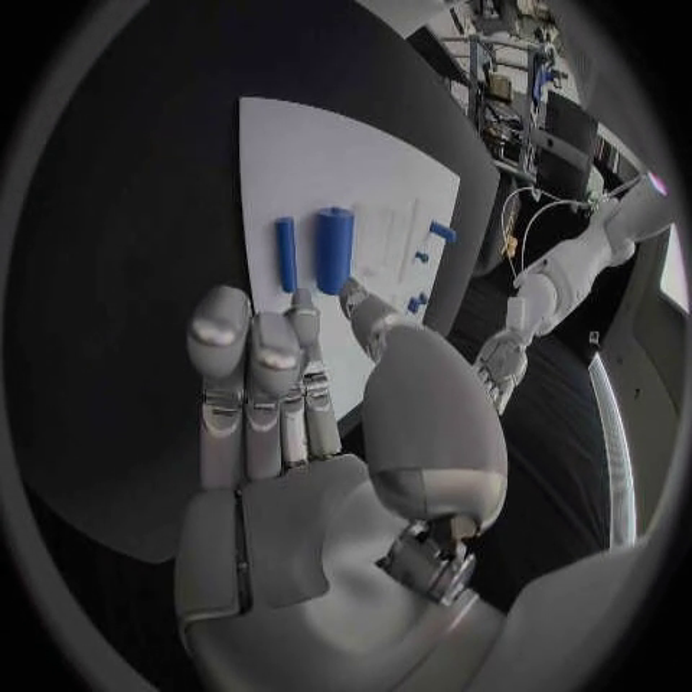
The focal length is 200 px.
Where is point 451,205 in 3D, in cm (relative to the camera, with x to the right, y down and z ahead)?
(21.2, -21.6, 30.4)

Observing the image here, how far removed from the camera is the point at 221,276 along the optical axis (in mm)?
137

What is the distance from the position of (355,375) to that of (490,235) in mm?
1336

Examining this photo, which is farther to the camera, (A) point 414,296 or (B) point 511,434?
(B) point 511,434

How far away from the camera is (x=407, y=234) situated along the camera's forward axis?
0.253 m

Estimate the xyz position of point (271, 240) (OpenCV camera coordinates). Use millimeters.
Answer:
(-59, -70, 148)

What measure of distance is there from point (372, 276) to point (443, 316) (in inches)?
17.74

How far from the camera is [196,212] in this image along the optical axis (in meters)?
0.102

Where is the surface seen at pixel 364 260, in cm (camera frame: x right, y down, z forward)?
(2.6, -8.1, 22.5)

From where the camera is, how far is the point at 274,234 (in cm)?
14.6

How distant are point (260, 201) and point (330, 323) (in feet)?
0.451

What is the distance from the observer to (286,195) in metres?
0.136

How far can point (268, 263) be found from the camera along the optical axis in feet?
0.511

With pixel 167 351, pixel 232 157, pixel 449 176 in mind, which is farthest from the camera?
pixel 449 176

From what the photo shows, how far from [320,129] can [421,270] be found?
0.265m

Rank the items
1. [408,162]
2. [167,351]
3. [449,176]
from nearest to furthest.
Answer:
1. [167,351]
2. [408,162]
3. [449,176]

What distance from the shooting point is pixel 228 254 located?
0.439 feet

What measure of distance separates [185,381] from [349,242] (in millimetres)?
188

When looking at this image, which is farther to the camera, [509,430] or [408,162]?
[509,430]

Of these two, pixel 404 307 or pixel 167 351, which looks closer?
pixel 167 351

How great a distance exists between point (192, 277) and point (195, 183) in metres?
0.057

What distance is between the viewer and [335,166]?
0.147m

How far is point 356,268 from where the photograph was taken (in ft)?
0.733
